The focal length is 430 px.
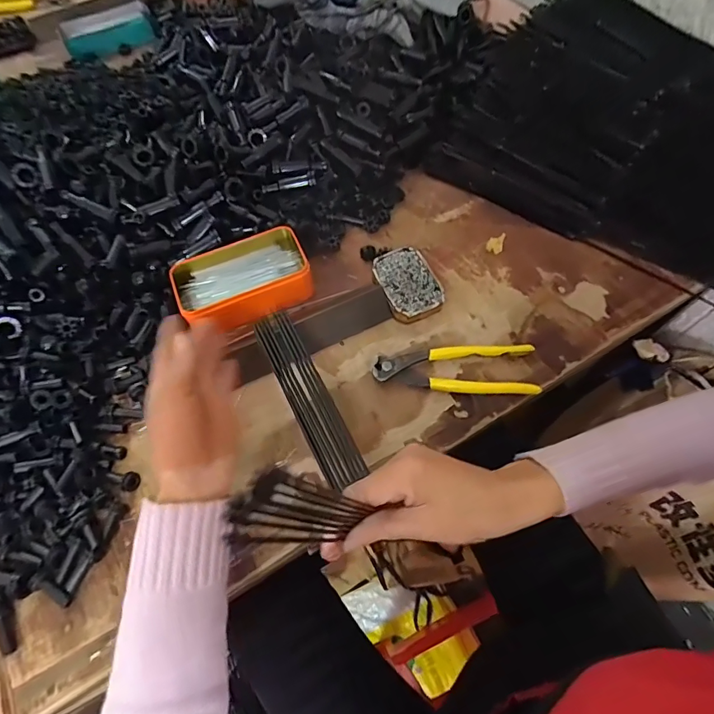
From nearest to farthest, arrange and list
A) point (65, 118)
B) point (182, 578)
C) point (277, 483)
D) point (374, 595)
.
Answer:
point (277, 483)
point (182, 578)
point (65, 118)
point (374, 595)

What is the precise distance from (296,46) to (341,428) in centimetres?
56.3

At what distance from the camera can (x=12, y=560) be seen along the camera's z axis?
37.0 centimetres

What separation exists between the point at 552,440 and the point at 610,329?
0.327 meters

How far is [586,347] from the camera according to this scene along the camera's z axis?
445mm

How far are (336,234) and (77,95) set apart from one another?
0.420 meters

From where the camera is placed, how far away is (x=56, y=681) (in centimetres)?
34.1

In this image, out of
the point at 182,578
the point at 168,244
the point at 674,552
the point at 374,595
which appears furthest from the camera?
the point at 374,595

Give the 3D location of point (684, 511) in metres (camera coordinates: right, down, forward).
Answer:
(0.528, 0.249, 0.688)

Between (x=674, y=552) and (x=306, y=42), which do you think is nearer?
(x=306, y=42)

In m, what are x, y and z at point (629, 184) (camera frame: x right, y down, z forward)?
(0.316, -0.199, 0.494)

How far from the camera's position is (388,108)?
56.5 cm

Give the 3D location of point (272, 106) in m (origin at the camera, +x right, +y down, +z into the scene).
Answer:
(-0.104, -0.311, 0.529)

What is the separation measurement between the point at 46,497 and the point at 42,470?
0.083 ft

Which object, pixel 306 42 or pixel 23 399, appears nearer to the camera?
pixel 23 399

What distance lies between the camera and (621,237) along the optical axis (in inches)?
19.46

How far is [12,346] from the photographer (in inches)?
17.37

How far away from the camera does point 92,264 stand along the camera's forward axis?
46.7cm

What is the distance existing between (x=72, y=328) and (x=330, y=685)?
1.460ft

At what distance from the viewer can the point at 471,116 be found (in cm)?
54.3

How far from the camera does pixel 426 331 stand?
472 mm

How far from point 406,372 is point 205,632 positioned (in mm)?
277

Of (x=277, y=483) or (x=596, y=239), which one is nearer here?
(x=277, y=483)
